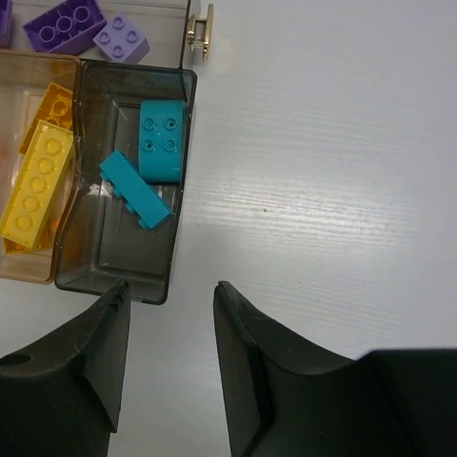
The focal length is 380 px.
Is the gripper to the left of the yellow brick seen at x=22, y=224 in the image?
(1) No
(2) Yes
1

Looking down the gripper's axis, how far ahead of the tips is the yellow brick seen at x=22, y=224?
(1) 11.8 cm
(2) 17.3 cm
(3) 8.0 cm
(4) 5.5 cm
1

